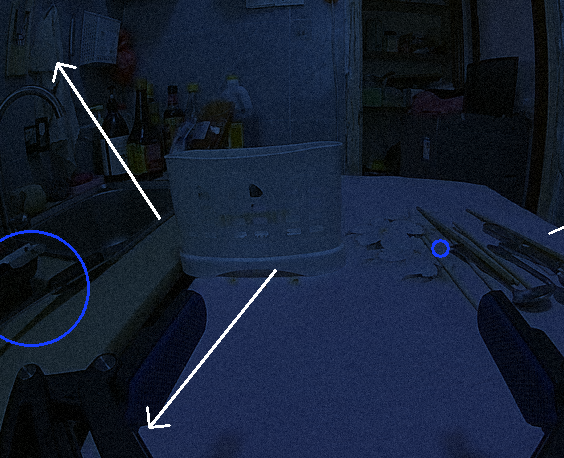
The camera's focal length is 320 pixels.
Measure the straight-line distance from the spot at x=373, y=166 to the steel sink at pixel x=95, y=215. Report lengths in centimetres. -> approximately 175.8 centimetres
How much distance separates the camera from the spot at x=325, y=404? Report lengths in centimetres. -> approximately 17.4 centimetres
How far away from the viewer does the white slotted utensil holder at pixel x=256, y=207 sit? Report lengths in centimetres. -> approximately 31.1 centimetres
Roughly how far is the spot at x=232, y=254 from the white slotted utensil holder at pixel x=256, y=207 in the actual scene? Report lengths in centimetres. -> approximately 5.8 centimetres
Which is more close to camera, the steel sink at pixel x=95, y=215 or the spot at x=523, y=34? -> the steel sink at pixel x=95, y=215
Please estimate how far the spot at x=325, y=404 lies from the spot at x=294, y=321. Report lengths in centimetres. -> approximately 9.1 centimetres
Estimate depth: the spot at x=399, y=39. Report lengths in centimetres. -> approximately 180.7 centimetres
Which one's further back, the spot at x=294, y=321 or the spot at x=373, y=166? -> the spot at x=373, y=166
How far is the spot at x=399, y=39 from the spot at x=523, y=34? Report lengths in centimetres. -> approximately 97.2 centimetres
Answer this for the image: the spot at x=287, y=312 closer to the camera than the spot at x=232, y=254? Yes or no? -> yes
